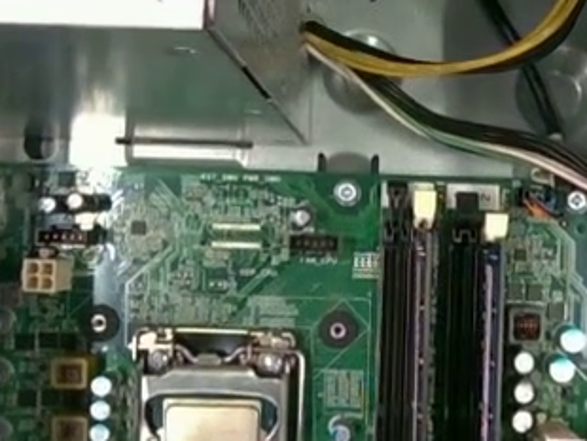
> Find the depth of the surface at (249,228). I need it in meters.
roughly 0.241 meters
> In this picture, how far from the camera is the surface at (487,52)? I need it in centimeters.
roughly 24.3 centimeters
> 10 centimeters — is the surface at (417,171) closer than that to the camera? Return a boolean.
false
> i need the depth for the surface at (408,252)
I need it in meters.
roughly 0.231 meters
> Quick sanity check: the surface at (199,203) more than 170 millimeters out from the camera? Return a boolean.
true
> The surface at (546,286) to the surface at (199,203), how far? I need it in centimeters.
roughly 11.3 centimeters
